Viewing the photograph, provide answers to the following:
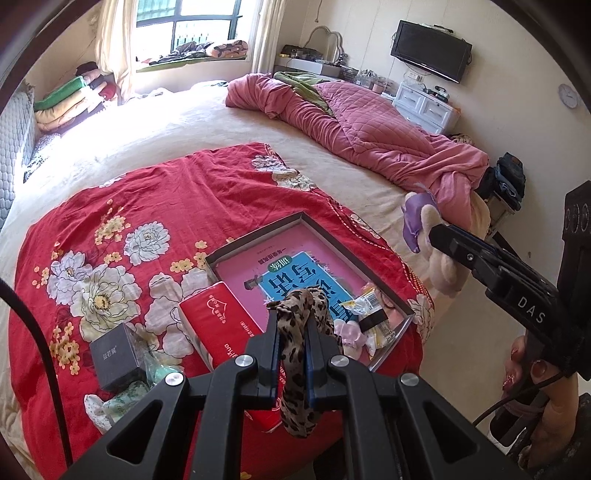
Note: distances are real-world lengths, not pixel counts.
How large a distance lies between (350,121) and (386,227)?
19.61 inches

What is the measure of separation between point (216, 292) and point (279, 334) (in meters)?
0.187

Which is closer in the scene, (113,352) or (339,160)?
(113,352)

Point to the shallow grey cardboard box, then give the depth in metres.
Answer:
[335,266], 0.418 metres

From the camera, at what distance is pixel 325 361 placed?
0.079 metres

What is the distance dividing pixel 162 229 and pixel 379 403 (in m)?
0.468

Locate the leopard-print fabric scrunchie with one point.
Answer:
(301, 369)

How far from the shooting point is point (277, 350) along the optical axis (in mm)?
85

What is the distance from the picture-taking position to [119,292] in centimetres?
30.7

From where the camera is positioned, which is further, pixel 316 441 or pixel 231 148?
pixel 231 148

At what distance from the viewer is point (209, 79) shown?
76.72 inches

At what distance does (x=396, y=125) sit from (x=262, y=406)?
3.134 ft

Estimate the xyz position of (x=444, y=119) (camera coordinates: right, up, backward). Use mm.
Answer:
(1236, 1135, -1286)

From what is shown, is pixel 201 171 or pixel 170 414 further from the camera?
pixel 201 171

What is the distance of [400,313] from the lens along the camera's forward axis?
35.7 cm

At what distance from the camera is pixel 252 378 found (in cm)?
7.3

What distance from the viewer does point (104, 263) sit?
1.085ft

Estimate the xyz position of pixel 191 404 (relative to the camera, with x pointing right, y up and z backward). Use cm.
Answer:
(-3.6, -5.1, -6.2)

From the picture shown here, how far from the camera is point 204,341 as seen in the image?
0.716 feet
